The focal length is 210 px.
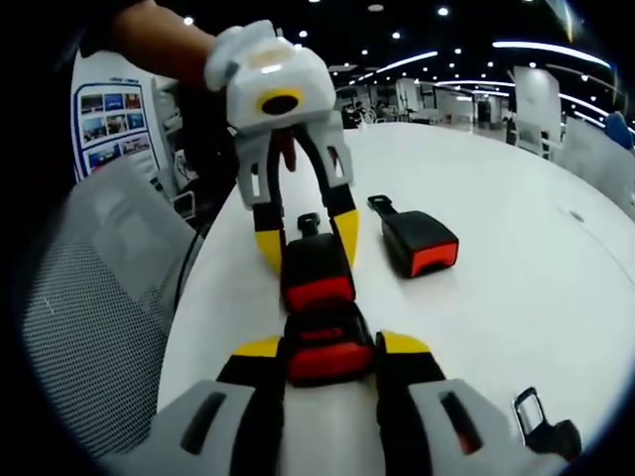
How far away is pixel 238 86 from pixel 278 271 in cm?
14.3

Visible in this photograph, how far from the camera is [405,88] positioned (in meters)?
4.365

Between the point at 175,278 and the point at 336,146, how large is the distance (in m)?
0.233

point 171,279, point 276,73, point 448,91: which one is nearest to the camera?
point 276,73

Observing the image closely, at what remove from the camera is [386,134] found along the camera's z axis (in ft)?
2.809

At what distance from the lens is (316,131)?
5.85 inches

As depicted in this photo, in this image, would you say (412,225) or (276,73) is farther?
(412,225)

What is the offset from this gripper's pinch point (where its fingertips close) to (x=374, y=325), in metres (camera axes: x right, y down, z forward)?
(0.030, -0.006, 0.006)

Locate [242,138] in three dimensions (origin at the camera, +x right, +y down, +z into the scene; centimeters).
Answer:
(-6.7, -8.6, 14.6)

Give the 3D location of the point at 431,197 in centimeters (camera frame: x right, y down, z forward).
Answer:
(15.4, -6.6, 27.0)

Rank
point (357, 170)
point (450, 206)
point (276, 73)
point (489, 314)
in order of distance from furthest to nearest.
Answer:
point (357, 170) > point (450, 206) > point (489, 314) > point (276, 73)

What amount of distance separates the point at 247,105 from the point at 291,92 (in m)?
0.027

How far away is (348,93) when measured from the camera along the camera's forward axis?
4928 millimetres

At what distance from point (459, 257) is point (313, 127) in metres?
0.171

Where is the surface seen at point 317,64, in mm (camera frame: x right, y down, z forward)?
(-4, -105, 90)

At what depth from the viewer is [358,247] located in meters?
0.205

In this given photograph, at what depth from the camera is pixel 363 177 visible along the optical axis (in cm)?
37.7

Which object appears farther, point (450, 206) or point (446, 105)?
point (446, 105)

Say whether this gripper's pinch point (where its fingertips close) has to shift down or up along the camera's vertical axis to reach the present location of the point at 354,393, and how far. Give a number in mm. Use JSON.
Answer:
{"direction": "down", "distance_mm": 23}

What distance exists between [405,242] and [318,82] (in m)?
0.128

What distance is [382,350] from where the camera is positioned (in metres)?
0.092

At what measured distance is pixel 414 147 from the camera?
1.856 feet

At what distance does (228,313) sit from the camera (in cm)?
15.9

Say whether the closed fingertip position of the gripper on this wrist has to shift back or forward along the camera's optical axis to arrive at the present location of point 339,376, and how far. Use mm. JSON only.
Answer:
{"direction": "back", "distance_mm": 28}

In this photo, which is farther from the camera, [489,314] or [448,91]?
[448,91]

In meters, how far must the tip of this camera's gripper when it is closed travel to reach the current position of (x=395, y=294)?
0.060

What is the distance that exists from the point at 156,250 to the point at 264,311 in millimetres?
171
